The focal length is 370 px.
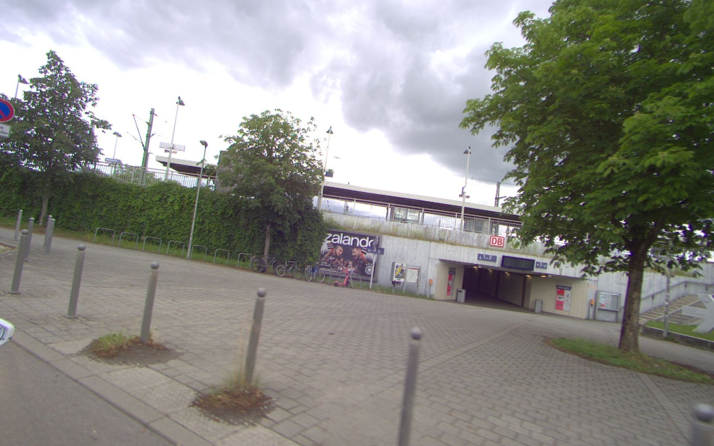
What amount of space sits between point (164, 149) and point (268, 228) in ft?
29.5

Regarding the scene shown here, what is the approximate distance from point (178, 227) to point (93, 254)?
10987 millimetres

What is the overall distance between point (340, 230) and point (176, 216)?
1004 centimetres

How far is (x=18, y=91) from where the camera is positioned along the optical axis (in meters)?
23.5

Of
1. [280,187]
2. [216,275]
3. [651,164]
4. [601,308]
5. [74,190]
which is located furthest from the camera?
[601,308]

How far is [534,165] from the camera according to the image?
33.1ft

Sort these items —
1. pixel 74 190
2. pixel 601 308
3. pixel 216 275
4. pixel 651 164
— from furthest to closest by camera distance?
pixel 601 308
pixel 74 190
pixel 216 275
pixel 651 164

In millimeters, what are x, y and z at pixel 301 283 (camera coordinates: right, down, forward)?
(-2617, 2217, 16748)

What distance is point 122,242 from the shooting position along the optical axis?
20984mm

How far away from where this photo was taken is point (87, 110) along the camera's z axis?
20.4 meters

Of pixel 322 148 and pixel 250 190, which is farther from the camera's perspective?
pixel 322 148

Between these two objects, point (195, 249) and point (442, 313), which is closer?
point (442, 313)

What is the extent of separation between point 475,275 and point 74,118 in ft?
111

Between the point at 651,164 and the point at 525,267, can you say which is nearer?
the point at 651,164

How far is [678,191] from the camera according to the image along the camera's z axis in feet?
23.4

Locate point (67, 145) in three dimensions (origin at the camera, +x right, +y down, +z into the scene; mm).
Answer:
(-15410, -4482, 19422)

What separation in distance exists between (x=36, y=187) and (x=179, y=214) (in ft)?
28.3

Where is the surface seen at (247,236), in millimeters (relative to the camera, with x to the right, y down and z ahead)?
(-6834, 217, 22659)

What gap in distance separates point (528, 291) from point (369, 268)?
1230cm

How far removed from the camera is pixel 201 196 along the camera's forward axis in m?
22.6

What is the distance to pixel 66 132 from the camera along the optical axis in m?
21.6

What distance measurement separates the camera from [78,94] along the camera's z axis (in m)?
19.8

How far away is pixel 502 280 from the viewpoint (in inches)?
1216
